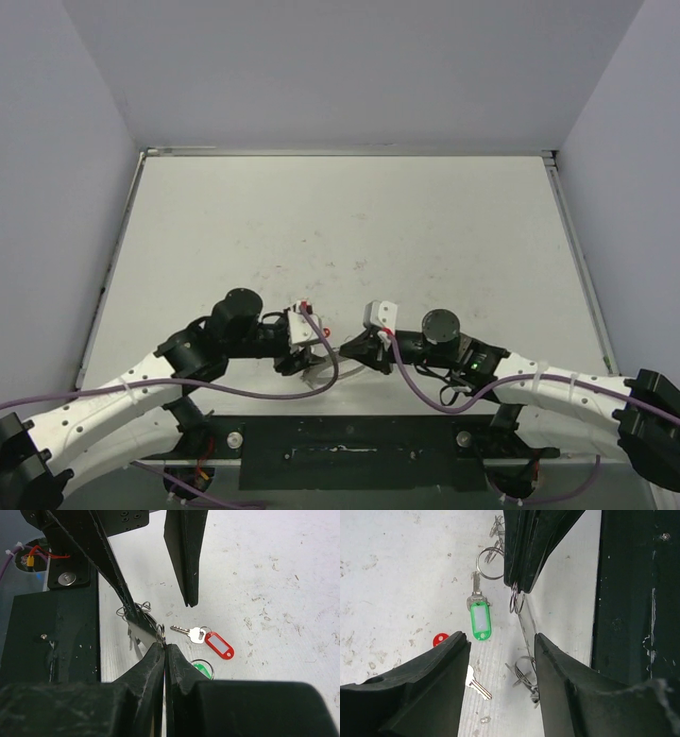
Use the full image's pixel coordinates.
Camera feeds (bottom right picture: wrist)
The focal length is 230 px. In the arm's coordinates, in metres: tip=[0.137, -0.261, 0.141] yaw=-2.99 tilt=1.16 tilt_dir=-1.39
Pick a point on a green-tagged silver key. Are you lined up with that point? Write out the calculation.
Green-tagged silver key: pixel (479, 619)
Spot straight below the gripper: (511, 654)
Gap right in the picture ≈ -0.038 m
Gap up in the picture ≈ 0.042 m
Picture right, in the arm's axes = (cos(yaw), sin(yaw)) = (cos(-2.99), sin(-2.99)) = (-0.989, -0.151)
Picture up, in the arm's axes = (-sin(yaw), cos(yaw)) = (0.151, -0.989)
Move = gap right × picture right + gap up × picture up = -0.038 × (-0.989, -0.151) + 0.042 × (0.151, -0.989) = (0.044, -0.036) m
Goal = tip + move = (0.137, -0.261) + (0.044, -0.036) = (0.181, -0.297) m
Length of the move = √(0.044² + (-0.036)²) = 0.057 m
Lined up (within 0.02 m)? 0.057 ≥ 0.02, so no
